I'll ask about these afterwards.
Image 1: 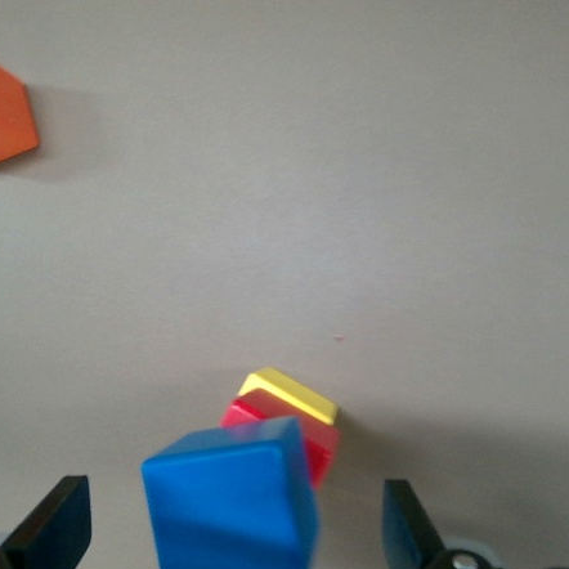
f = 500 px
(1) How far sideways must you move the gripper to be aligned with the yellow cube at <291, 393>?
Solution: 0.8 inches right.
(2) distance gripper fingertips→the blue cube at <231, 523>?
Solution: Roughly 0.4 inches.
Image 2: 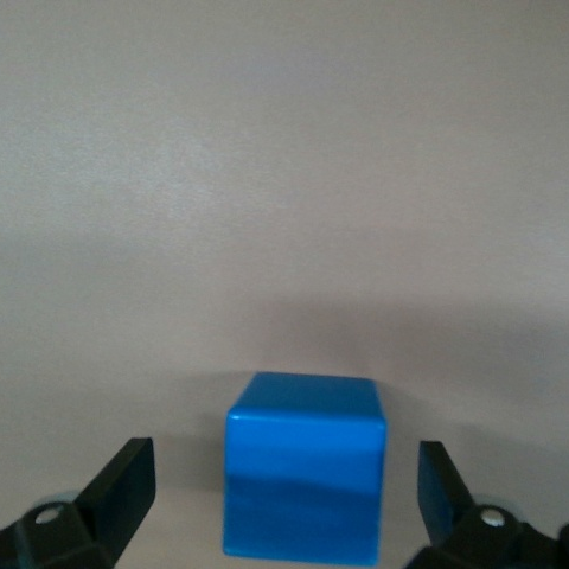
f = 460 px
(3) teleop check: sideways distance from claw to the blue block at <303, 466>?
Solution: 0.2 inches right.
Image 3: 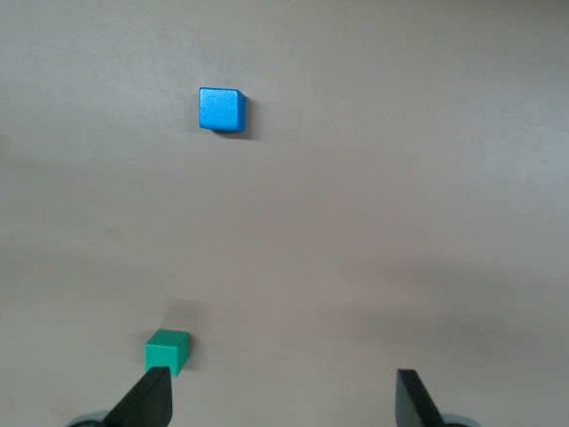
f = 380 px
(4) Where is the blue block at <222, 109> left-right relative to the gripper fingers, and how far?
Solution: 4.0 inches left.
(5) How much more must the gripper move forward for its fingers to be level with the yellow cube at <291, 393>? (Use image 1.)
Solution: Roughly 4.5 inches.
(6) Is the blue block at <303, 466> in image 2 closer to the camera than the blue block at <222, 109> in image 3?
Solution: Yes.
